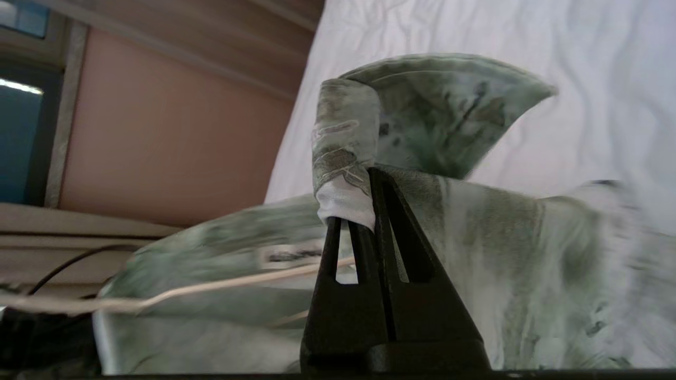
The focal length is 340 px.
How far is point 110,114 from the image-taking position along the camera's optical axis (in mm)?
1412

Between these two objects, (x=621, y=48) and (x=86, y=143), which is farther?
(x=86, y=143)

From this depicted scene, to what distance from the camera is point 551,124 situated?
394 mm

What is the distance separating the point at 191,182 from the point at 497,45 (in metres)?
1.503

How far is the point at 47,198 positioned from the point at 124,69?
0.629 m

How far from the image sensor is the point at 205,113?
5.145 ft

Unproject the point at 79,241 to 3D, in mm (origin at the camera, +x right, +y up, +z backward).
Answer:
(-1147, -222, -1492)

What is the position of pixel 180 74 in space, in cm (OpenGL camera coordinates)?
(-68.9, 50.3, -146.9)

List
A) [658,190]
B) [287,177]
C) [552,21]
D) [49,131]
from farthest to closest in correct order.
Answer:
1. [49,131]
2. [287,177]
3. [552,21]
4. [658,190]

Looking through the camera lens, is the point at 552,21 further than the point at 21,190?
No

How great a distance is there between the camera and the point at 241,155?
1703 millimetres

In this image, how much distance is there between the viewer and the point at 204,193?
5.537ft

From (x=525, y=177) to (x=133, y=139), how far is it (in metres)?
1.564

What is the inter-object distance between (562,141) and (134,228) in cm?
170.8

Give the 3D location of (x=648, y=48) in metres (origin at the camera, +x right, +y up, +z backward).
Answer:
(0.303, 0.140, -0.336)

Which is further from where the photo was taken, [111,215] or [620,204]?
[111,215]

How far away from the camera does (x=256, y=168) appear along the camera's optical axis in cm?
175.9

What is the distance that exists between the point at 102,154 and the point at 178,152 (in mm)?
299

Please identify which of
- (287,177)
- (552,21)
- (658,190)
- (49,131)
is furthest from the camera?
(49,131)

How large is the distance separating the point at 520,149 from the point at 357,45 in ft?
1.567

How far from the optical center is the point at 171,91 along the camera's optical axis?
1.479m

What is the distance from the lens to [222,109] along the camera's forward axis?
1.593 metres

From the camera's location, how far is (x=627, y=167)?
0.327 m
